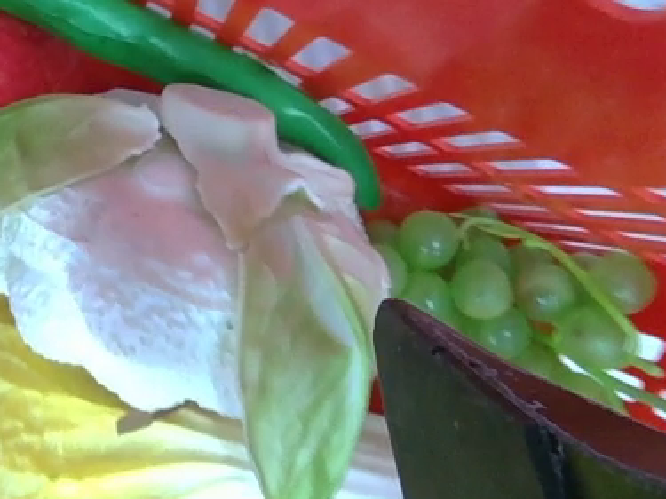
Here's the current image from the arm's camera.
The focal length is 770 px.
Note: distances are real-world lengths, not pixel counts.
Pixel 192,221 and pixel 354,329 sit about 4.6 cm from each other.
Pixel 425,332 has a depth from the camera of 12.7 cm.
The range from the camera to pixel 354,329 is 18.7 cm.
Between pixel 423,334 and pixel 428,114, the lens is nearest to pixel 423,334.
